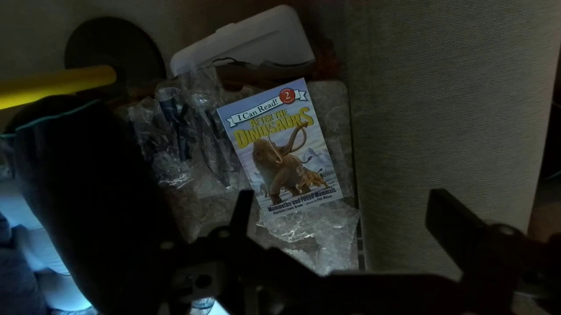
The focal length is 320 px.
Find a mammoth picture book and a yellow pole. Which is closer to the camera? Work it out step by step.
Mammoth picture book: pixel (269, 120), depth ≈ 54.5 cm
Yellow pole: pixel (24, 90), depth ≈ 72.4 cm
Comparison: 54.5 < 72.4
Answer: mammoth picture book
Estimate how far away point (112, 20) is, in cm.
104.6
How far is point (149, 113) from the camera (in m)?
0.533
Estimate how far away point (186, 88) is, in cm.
52.5
